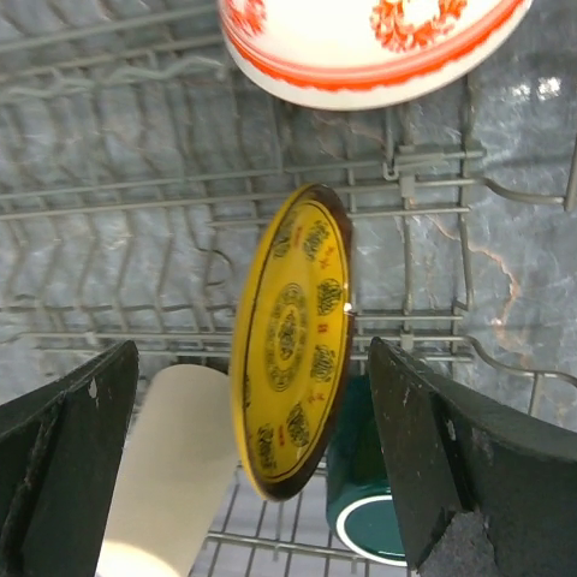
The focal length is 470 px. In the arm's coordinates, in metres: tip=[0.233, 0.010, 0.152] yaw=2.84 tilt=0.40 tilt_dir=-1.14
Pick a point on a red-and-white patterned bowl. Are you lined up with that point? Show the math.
Red-and-white patterned bowl: at (349, 54)
Going straight down, the gripper lands at: (308, 222)
Offset right in the image ≈ 0.017 m
Offset up in the image ≈ 0.080 m
Image right, in the arm's axes = (cos(yaw), sin(yaw)) = (cos(2.84), sin(2.84)) = (-0.955, 0.297)
Image up, in the arm's axes = (-sin(yaw), cos(yaw)) = (-0.297, -0.955)
Move = offset right × image right + offset up × image up = 0.017 × (-0.955, 0.297) + 0.080 × (-0.297, -0.955) = (-0.040, -0.071) m
Goal = tip + move = (0.233, 0.010) + (-0.040, -0.071) = (0.193, -0.061) m
Length of the move = √((-0.040)² + (-0.071)²) = 0.081 m
Lined up (within 0.02 m)? 0.081 ≥ 0.02, so no
